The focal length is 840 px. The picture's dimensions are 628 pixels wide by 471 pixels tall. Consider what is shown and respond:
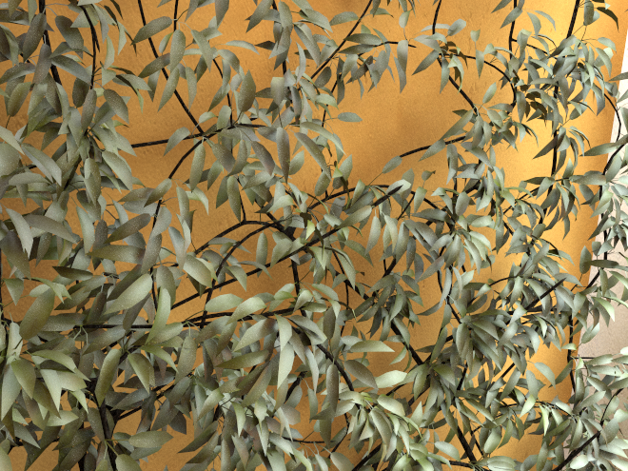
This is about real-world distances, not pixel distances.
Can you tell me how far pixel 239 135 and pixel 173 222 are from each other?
0.51 meters

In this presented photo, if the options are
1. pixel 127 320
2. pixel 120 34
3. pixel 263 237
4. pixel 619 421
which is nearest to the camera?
pixel 120 34

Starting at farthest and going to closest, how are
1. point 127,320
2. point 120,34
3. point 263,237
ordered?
point 263,237, point 127,320, point 120,34

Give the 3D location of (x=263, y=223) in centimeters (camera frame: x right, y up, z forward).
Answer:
(-10, 2, 162)

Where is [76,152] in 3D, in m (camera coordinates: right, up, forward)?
(-0.37, 0.13, 1.35)

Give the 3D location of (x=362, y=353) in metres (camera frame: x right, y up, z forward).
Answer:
(0.11, -0.28, 1.96)

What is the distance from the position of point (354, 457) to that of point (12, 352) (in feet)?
3.49

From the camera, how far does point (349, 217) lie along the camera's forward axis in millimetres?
1427

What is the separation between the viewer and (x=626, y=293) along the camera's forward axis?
6.39ft

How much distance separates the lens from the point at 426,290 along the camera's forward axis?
6.73ft

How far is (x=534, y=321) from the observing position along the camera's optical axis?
1821 mm

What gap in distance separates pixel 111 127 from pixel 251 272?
1.11ft

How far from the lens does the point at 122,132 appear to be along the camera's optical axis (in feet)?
5.37

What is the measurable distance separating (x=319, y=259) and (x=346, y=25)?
703 mm

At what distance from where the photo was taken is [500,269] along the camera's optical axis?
7.13 feet

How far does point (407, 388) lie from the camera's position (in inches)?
80.4

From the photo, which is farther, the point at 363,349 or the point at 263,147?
the point at 363,349

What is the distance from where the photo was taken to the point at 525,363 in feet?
6.24

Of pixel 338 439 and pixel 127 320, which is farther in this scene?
pixel 338 439

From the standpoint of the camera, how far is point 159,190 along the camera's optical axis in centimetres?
119

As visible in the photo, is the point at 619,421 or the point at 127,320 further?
the point at 619,421

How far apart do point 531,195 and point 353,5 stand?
1.92 feet

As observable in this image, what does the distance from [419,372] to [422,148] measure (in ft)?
1.58
